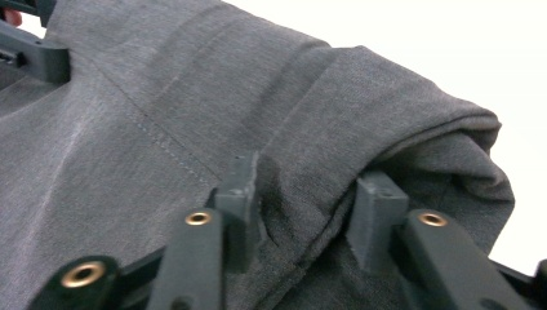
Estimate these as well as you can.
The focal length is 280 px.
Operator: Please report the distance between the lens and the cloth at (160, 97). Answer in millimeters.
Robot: 133 millimeters
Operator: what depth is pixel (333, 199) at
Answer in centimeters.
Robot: 8 centimeters
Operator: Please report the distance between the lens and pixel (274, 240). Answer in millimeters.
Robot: 90 millimeters
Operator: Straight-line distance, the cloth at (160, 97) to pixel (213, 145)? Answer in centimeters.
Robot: 4 centimeters
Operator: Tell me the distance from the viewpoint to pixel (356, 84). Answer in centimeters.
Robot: 9 centimeters
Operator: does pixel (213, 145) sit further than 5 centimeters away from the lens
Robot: yep
